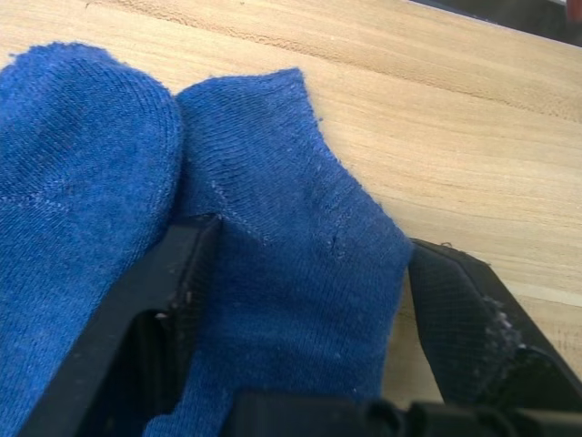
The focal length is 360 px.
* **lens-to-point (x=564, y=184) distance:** 121 mm
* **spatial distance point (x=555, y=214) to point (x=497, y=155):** 27 mm
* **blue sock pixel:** (x=273, y=301)
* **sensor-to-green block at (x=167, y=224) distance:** Green block not visible
